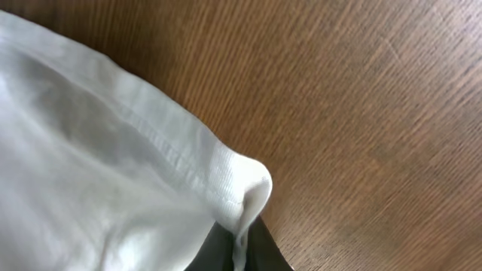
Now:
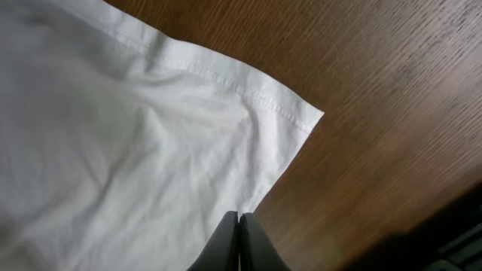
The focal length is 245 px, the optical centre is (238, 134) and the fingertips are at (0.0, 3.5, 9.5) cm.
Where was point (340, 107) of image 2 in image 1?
[406, 130]
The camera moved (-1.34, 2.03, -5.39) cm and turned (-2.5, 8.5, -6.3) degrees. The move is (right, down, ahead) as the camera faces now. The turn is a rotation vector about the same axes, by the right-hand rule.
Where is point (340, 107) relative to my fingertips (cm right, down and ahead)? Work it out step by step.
Same point in image 1: (406, 130)
Lens distortion: small
With the camera's turn undone = (406, 130) rotated by (2.5, -8.5, 6.3) degrees = (357, 135)
Parallax in y = 135 - 107 = 28 px
Pixels from centre = 135 - 134 = 1 px
Depth = (focal length × move down - pixels from centre × move ahead) / parallax = (245 × 2.03 - 1 × (-5.39)) / 28 = (497.35 - (-5.39)) / 28 = 502.74 / 28 = 18.0 cm
Right of the camera = (x - centre x) × depth / focal length = (340 - 238) × 18.0 / 245 = 7.5 cm
Down from the camera = (y - centre y) × depth / focal length = (107 - 134) × 18.0 / 245 = -2.0 cm
From the fingertips = (right, down, depth) - fingertips = (7.5, -2.0, 18.0) - (0.0, 3.5, 9.5) = (7.5, -5.5, 8.5) cm
Between the fingers? no
